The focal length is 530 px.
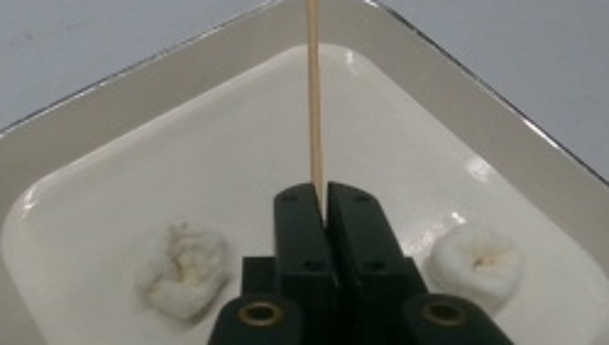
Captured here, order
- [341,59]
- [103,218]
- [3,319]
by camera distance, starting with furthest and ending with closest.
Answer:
1. [341,59]
2. [103,218]
3. [3,319]

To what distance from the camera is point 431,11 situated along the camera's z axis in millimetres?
216

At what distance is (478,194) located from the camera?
16.5 centimetres

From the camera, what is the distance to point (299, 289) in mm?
76

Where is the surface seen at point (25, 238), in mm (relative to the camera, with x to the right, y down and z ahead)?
(-78, 19, 143)

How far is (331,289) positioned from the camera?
7.7 centimetres

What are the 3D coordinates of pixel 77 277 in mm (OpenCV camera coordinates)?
(-61, 28, 138)

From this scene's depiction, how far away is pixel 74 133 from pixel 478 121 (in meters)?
0.12

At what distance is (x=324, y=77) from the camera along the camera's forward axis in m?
0.19

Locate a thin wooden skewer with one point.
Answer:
[311,89]

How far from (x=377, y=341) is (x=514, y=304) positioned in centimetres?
8.5

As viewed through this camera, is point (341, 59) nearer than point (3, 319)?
No

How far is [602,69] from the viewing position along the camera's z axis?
0.671 feet

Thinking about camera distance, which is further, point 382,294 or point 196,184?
point 196,184

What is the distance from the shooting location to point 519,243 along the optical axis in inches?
6.15

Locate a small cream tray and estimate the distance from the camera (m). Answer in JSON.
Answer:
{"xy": [118, 103], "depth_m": 0.159}

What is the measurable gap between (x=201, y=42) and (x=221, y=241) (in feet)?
0.22

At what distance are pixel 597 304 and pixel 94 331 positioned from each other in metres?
0.14

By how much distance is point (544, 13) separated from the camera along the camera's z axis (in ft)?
0.72
